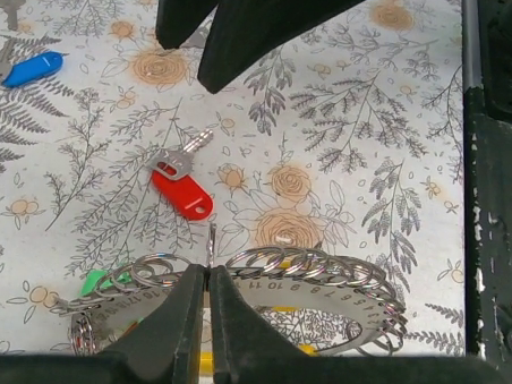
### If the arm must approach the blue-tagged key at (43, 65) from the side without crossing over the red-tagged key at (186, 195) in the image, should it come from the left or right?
left

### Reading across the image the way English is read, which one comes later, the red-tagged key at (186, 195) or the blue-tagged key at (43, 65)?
the red-tagged key

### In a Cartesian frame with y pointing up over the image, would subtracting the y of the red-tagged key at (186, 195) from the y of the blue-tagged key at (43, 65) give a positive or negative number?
positive

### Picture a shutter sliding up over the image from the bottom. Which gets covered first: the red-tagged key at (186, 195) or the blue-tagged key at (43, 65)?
the red-tagged key

